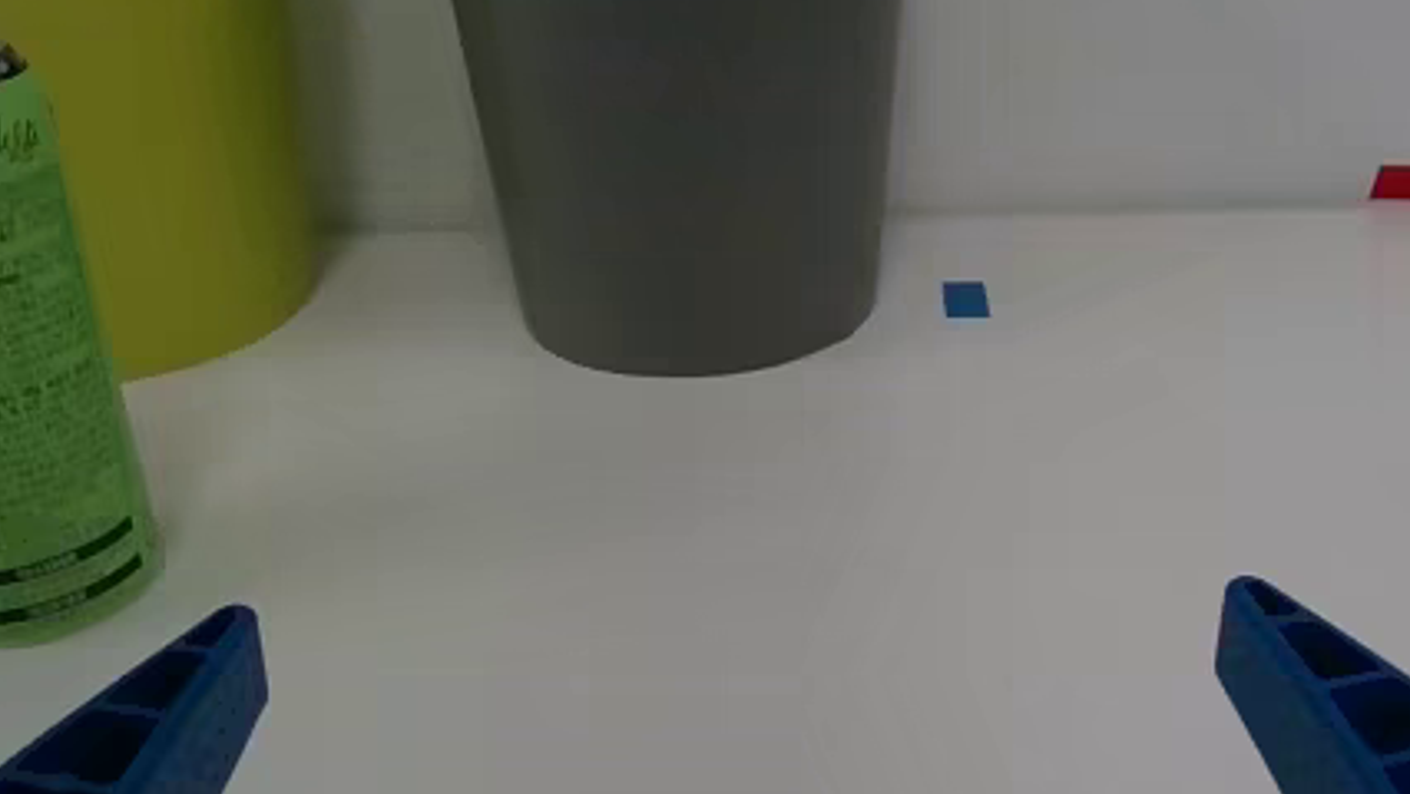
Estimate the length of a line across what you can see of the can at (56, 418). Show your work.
Real size ≈ 14.3 cm
Endpoints: (56, 137), (56, 633)
Size in the image = 633 - 137 = 496 px
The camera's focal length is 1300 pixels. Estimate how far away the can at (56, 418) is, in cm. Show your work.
Depth = focal length × real size / size in the image = 1300 × 14.3 / 496 = 37.5 cm
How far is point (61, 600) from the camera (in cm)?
37.1
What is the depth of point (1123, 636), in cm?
35.9
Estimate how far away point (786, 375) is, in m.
0.517
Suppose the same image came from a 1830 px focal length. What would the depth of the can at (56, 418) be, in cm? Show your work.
Depth = focal length × real size / size in the image = 1830 × 14.3 / 496 = 52.8 cm
